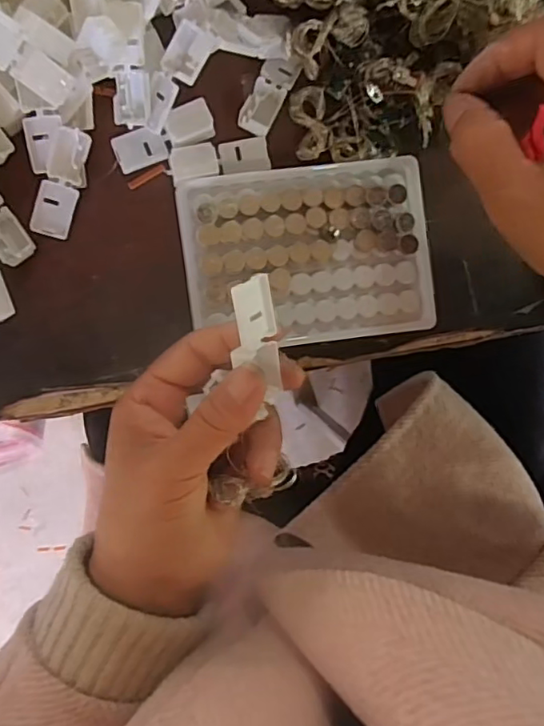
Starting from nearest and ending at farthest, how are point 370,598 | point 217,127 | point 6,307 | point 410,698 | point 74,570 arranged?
point 410,698 < point 370,598 < point 74,570 < point 6,307 < point 217,127

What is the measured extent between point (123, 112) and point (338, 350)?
0.570 ft

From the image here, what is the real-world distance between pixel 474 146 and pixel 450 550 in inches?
10.64

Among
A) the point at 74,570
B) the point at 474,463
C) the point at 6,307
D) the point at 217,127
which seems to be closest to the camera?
the point at 74,570

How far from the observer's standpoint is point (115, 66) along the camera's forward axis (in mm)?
276

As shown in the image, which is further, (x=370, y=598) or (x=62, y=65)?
(x=62, y=65)

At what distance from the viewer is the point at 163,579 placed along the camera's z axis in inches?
9.96

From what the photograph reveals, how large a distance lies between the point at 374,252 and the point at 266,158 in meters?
0.08

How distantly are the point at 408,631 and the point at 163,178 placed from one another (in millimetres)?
243

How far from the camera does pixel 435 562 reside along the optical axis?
395 mm

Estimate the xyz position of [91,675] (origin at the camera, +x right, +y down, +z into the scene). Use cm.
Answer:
(-8.2, 14.1, 25.5)

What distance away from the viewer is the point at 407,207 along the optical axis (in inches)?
12.45

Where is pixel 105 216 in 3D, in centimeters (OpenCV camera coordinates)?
(-9.1, -8.0, 30.4)

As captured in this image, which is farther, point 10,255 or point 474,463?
point 474,463

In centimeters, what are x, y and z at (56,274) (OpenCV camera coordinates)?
(-11.7, -4.8, 30.0)

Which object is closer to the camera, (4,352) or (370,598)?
(370,598)

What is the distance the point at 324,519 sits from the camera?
1.281 feet

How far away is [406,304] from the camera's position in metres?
0.32

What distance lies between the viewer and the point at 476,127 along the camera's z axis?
0.24 metres

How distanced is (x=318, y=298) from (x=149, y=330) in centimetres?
9.3

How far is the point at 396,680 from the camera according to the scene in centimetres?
20.1

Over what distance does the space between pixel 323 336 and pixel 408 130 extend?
0.12 metres

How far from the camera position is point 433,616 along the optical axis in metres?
0.22
